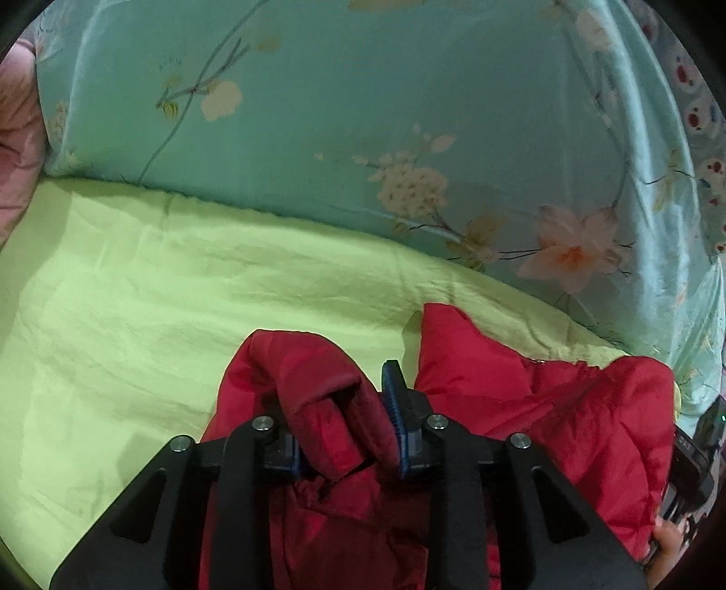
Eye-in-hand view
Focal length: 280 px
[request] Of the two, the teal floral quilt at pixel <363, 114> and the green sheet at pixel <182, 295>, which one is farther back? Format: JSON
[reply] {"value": "green sheet"}
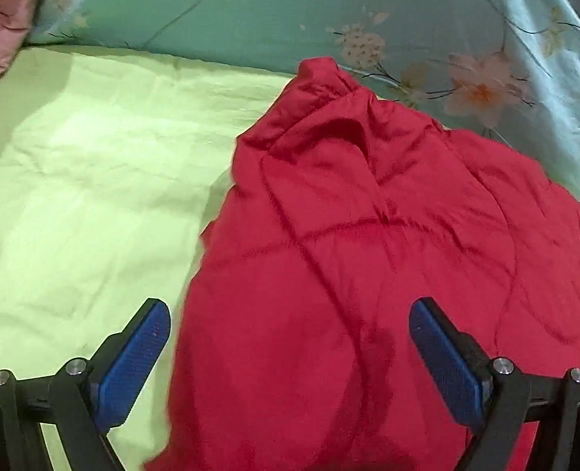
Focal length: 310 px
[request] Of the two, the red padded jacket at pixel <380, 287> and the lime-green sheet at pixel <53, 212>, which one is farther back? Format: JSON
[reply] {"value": "lime-green sheet"}
